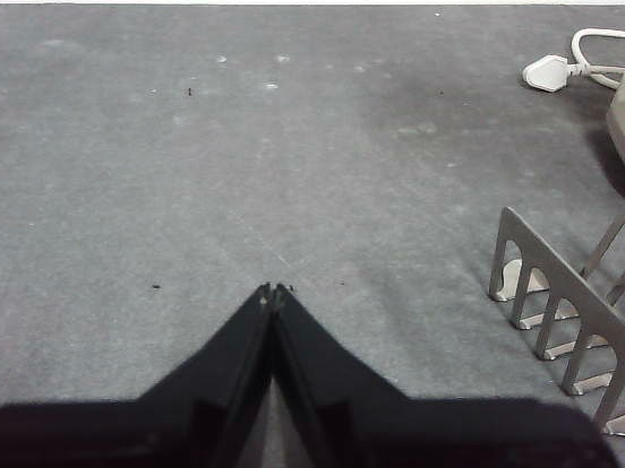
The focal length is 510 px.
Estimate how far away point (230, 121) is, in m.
0.424
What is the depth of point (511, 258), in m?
0.286
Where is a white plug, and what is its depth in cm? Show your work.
Position in the image: (548, 72)
Opposite edges: (526, 67), (566, 76)
Apparent span = √((566 − 526)² + (76 − 67)²) = 41 px
Real span ≈ 3.7 cm
Distance = focal length × real span / apparent span = 510 × 3.7 / 41 = 46.0 cm
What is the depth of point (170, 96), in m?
0.460
